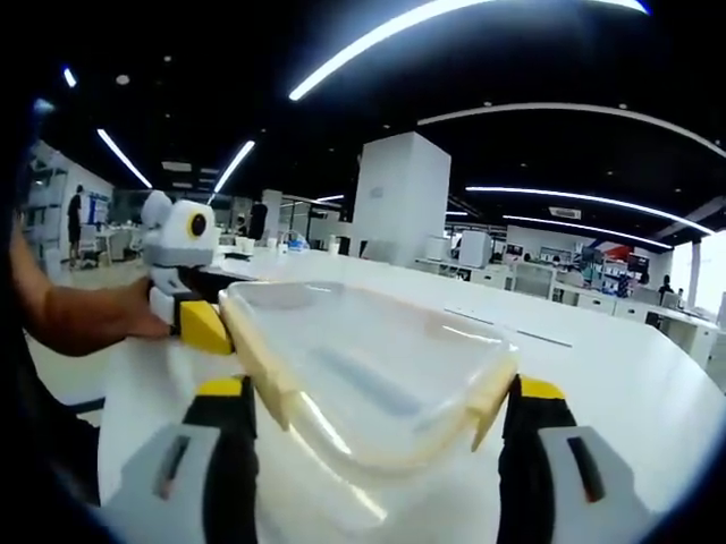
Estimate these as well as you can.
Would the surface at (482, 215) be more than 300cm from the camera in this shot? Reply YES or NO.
YES

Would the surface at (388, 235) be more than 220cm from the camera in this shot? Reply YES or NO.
YES

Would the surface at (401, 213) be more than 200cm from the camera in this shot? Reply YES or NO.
YES

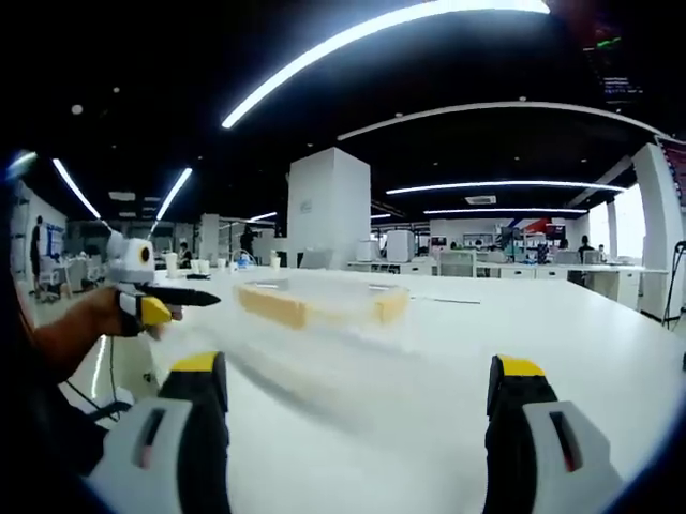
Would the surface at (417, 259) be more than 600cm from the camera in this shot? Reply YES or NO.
NO

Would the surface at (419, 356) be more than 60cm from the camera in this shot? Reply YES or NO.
NO

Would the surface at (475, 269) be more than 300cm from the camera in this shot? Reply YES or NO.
NO

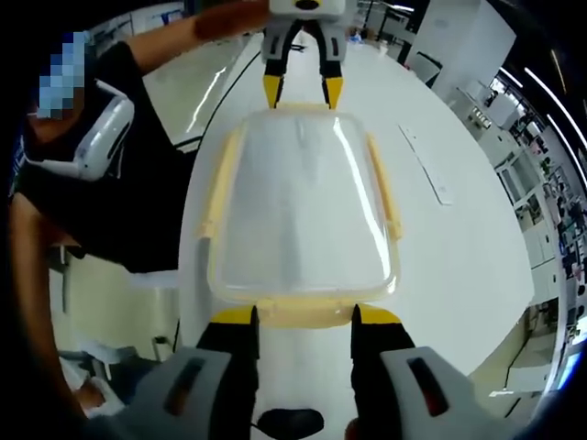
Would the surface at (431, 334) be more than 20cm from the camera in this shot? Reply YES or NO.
YES

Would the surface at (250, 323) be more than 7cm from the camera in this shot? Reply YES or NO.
YES

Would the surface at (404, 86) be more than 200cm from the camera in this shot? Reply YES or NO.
NO

